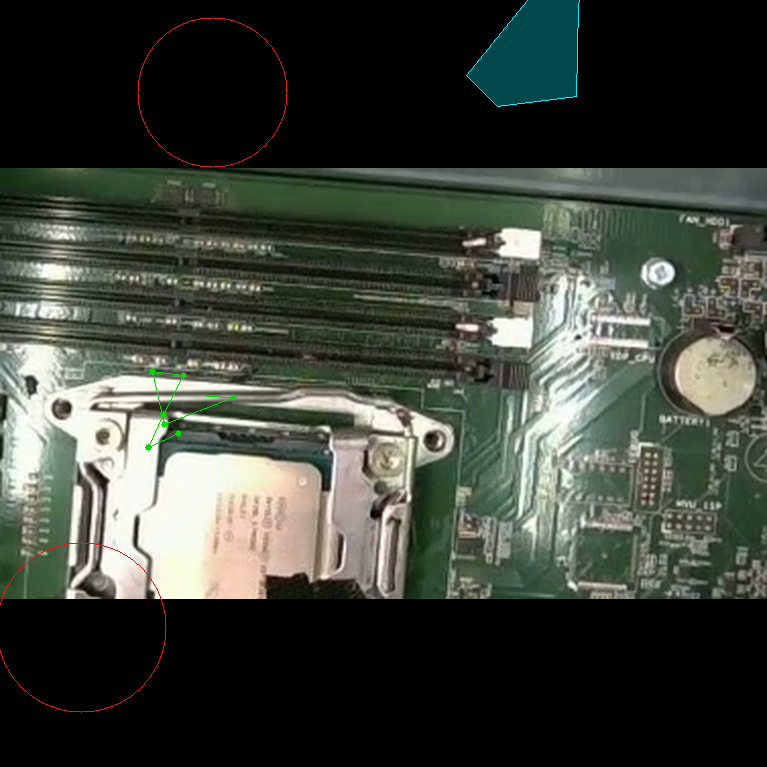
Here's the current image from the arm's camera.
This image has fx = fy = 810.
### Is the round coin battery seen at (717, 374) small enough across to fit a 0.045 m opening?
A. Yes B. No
A

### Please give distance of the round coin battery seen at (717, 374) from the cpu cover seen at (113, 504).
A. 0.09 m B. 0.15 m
B

